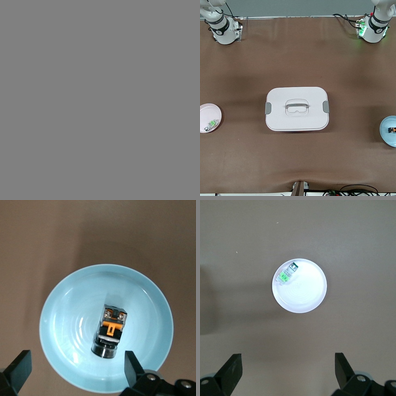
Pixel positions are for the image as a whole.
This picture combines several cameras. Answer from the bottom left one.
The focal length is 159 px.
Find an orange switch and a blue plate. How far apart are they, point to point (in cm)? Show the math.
Orange switch: pixel (110, 331), depth: about 20.4 cm
Blue plate: pixel (62, 322), depth: about 23.5 cm
Difference across the image: about 6.6 cm
Depth difference = 23.5 - 20.4 = 3.1 cm
Straight-line distance = sqrt(difference across the image^2 + depth difference^2) = sqrt(6.6^2 + 3.1^2) = 7.3 cm
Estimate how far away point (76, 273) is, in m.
0.218
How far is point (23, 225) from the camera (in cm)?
22.8
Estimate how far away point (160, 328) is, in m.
0.226
